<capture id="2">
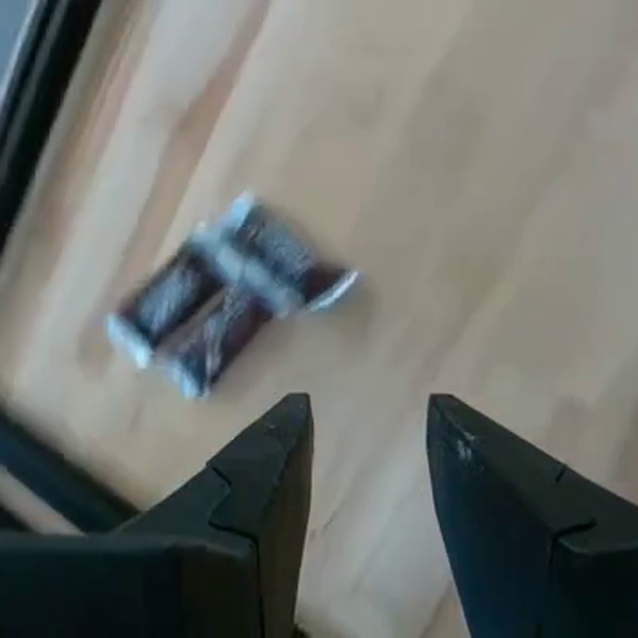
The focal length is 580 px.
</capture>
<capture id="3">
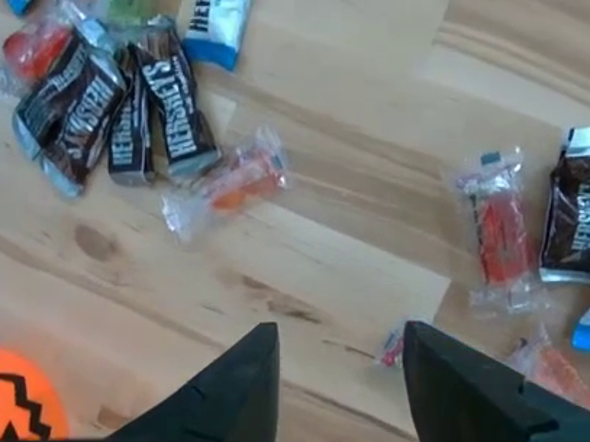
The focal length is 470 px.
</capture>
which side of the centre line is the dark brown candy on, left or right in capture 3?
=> right
